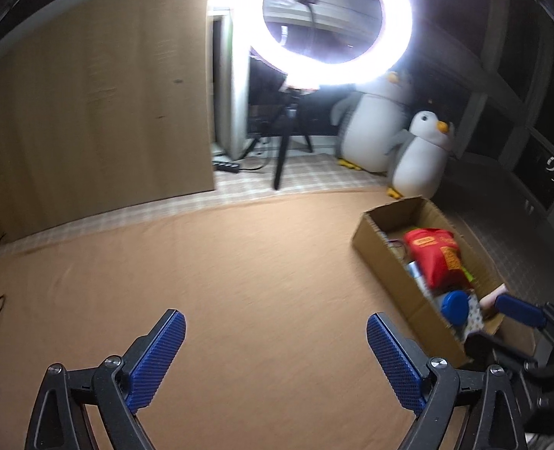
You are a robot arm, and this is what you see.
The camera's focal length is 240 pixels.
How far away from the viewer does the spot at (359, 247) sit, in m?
0.37
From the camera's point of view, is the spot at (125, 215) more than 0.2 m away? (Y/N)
Y.
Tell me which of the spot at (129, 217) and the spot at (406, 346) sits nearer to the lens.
spot at (406, 346)
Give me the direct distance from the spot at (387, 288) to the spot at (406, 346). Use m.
0.29
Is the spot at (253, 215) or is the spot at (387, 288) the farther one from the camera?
spot at (253, 215)
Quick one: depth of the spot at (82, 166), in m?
0.33
